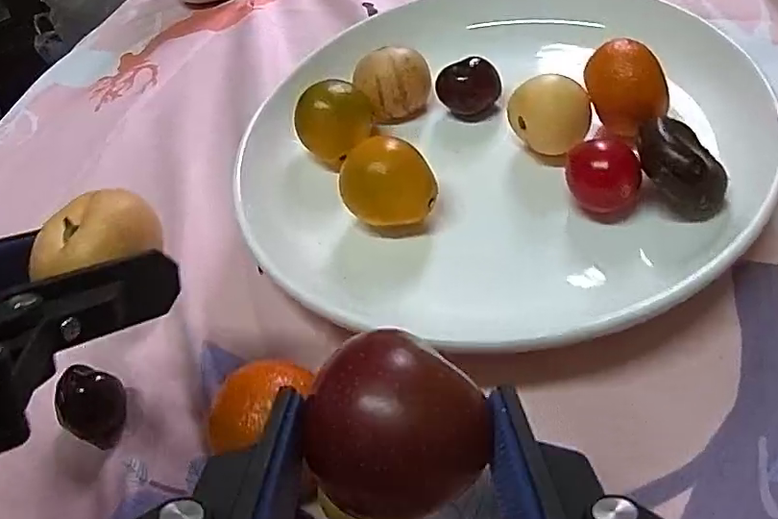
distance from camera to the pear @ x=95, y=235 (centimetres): 14.7
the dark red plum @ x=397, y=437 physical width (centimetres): 3.7
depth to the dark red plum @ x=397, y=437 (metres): 0.104
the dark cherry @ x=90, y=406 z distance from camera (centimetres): 21.8
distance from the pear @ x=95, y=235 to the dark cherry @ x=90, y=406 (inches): 4.3
